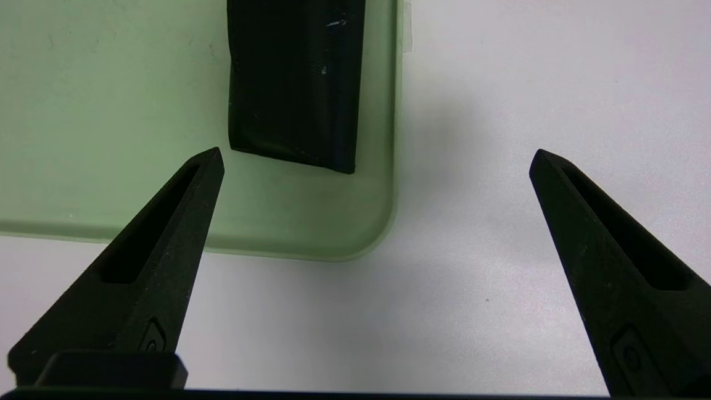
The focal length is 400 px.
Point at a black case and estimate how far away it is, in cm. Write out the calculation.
Position in the image: (295, 60)
Endpoints: (230, 63), (361, 64)
Apparent size = sqrt((361 - 230)^2 + (64 - 63)^2) = 131 px
Actual size: about 6.4 cm
Depth = focal length * actual size / apparent size = 400 * 6.4 / 131 = 19.5 cm
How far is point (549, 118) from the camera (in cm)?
19.5
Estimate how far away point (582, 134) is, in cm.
19.3
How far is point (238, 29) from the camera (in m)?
0.19
